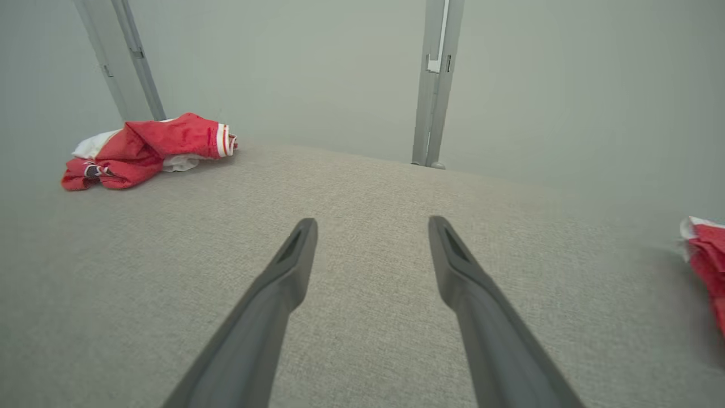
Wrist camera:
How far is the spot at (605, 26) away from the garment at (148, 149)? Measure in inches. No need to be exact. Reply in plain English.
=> The distance is about 30 inches.
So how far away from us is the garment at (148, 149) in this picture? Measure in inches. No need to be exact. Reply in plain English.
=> 14 inches from the camera.
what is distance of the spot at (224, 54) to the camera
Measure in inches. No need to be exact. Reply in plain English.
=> Its depth is about 30 inches.
